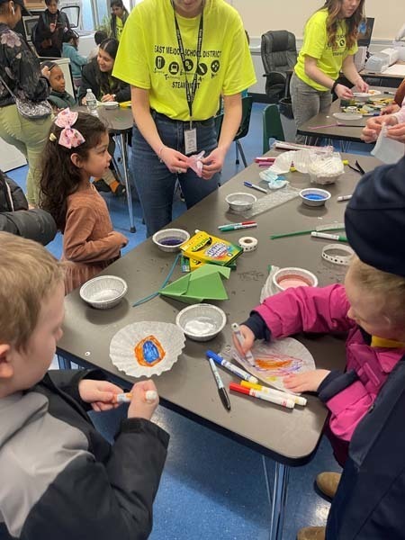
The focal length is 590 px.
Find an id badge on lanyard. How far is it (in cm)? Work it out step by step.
Pixel: (189, 85)
Endpoints: (173, 6), (191, 152)
Apparent span = √((191 - 173)² + (152 - 6)²) = 147 px
Real span ≈ 49.4 cm
Depth = focal length · real span / apparent span = 590 · 49.4 / 147 = 198.3 cm
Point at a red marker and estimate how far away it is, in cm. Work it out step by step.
Pixel: (263, 395)
Endpoints: (229, 385), (293, 405)
Apparent span = √((293 - 229)² + (405 - 385)²) = 67 px
Real span ≈ 13.3 cm
Depth = focal length · real span / apparent span = 590 · 13.3 / 67 = 117.1 cm
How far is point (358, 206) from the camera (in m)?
0.890
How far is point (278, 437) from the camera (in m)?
1.126
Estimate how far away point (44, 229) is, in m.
1.673
